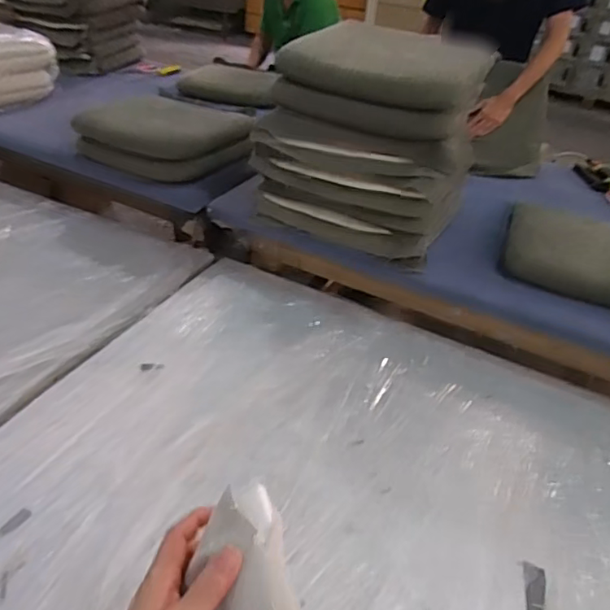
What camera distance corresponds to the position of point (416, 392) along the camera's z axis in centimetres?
120.0

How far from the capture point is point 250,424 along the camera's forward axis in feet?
3.606

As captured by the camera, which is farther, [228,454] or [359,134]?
[359,134]

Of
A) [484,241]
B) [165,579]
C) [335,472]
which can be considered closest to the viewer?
[165,579]

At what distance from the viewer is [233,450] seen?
105.0 cm

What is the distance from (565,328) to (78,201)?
220.6 centimetres

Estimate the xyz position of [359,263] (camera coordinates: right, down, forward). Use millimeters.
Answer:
(138, -104, 1424)

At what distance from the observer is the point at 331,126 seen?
127.3 centimetres

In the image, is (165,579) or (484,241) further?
(484,241)

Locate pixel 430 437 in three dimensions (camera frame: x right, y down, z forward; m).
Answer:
(0.246, 0.259, 1.106)

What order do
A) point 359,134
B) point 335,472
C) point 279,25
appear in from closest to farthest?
point 335,472 < point 359,134 < point 279,25

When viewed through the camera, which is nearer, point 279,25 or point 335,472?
point 335,472

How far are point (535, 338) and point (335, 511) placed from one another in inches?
25.73

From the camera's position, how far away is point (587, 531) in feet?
3.129

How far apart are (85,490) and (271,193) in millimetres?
810

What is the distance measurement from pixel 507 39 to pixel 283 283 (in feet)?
3.829

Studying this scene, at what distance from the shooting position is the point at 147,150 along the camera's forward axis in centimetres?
167.6

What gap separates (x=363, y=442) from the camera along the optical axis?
42.89 inches

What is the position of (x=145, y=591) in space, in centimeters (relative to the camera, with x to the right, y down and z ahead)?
(-12.4, 22.3, 44.0)

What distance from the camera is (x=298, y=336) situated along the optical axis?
1.307 meters

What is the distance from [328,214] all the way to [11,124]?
1.029 metres

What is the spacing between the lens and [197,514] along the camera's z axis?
49.6cm

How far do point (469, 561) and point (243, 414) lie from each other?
18.90 inches
